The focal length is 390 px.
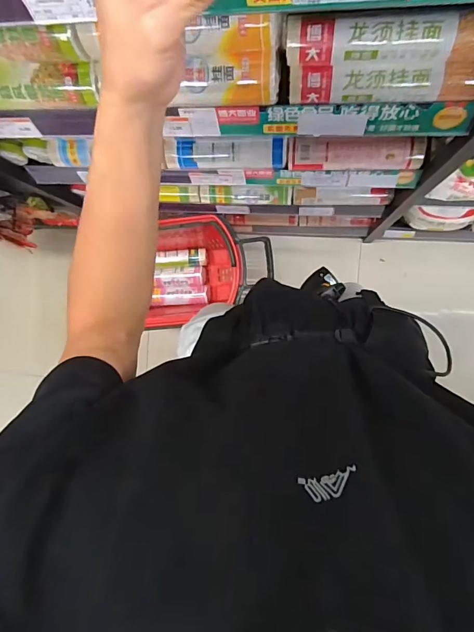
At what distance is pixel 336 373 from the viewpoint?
1.125 ft

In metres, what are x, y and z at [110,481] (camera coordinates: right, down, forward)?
(-0.073, 0.096, 0.226)

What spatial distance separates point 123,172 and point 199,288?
107.0cm

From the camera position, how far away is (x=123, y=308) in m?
0.386

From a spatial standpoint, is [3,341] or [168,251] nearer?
[168,251]

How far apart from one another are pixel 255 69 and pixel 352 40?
116mm

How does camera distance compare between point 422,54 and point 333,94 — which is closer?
point 422,54

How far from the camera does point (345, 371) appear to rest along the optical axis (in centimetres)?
34.7

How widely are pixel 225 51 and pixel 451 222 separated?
0.874 meters

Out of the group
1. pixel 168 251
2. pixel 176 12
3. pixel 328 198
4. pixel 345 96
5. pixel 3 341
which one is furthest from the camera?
pixel 3 341

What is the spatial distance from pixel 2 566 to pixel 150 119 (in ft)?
0.995

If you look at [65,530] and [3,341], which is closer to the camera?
[65,530]

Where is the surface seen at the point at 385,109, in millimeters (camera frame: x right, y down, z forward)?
(198, -275, 519)

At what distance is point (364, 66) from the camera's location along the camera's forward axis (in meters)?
0.474

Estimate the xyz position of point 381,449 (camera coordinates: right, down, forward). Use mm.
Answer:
(90, 83, 242)

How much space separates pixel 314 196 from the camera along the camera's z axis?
97.0 centimetres

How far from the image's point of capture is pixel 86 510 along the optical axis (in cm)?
21.1

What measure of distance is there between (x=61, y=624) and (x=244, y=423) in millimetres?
145

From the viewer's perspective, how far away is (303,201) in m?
0.996

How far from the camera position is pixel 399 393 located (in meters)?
0.314

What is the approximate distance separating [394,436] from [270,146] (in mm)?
633

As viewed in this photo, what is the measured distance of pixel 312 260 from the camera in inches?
56.72

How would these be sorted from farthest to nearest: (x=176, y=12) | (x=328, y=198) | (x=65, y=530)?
(x=328, y=198) → (x=176, y=12) → (x=65, y=530)
